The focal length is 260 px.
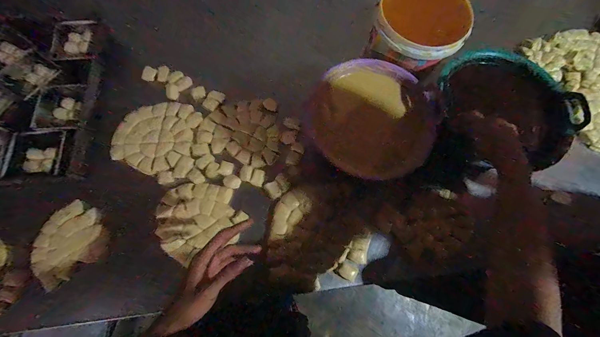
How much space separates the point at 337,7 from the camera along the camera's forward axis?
3.940 feet

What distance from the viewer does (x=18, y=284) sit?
0.523 metres

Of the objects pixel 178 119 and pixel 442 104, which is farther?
pixel 178 119

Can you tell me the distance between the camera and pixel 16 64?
592 mm

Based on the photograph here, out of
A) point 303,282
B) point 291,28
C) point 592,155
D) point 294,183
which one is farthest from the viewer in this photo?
point 291,28

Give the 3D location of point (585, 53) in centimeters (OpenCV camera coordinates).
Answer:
(81.9, -33.1, 74.0)

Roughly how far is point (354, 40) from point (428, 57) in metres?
0.842

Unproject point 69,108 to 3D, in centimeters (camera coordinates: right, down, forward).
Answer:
(-56.2, -14.8, 62.9)

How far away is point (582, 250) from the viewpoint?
2.226ft

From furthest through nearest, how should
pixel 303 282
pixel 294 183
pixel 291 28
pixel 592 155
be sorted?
pixel 291 28 > pixel 592 155 > pixel 294 183 > pixel 303 282

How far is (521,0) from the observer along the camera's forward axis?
1260mm

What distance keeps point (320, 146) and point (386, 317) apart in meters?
1.157

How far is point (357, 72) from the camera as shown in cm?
61.4

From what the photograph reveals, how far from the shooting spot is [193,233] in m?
0.573

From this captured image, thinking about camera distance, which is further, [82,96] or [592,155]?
[592,155]

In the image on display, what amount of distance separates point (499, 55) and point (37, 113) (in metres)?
1.069

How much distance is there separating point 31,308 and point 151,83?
1.813 feet

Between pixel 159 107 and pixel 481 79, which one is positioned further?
pixel 159 107

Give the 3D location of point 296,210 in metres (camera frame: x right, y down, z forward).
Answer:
(-0.008, 0.097, 0.598)

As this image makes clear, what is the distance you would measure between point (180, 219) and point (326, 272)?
1.133 ft

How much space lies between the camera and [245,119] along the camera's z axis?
656 millimetres

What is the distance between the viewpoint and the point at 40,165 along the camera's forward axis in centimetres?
59.9

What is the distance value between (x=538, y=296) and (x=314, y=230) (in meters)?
0.371
